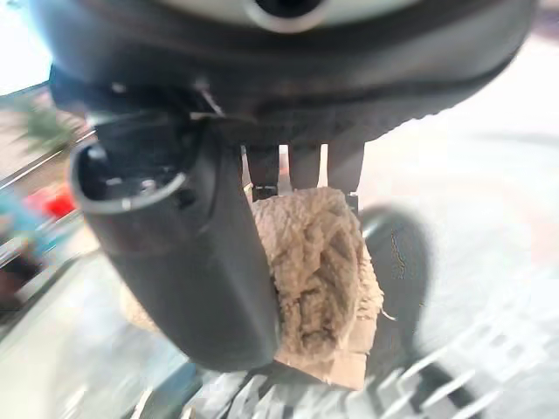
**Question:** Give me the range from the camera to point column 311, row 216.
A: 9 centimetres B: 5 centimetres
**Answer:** A

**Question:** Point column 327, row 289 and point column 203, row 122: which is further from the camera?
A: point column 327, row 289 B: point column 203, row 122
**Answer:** A

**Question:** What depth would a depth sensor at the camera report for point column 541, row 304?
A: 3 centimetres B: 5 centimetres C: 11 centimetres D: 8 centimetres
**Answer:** C

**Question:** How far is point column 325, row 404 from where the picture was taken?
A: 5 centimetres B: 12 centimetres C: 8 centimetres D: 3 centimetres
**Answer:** B

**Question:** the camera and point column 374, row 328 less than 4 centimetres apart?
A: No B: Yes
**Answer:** A

